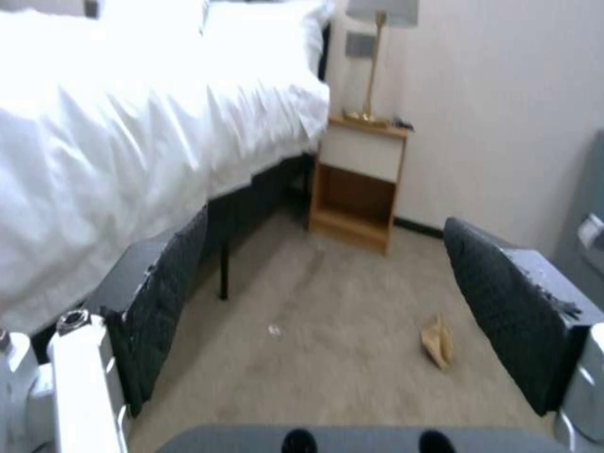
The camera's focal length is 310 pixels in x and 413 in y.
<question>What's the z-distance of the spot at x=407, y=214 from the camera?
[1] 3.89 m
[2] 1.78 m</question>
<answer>[2]</answer>
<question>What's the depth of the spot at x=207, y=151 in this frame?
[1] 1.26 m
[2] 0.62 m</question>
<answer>[2]</answer>
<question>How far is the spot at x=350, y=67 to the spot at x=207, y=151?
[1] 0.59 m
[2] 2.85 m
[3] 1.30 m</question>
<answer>[3]</answer>
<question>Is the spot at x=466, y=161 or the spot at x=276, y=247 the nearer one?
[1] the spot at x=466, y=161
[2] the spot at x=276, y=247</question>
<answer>[2]</answer>
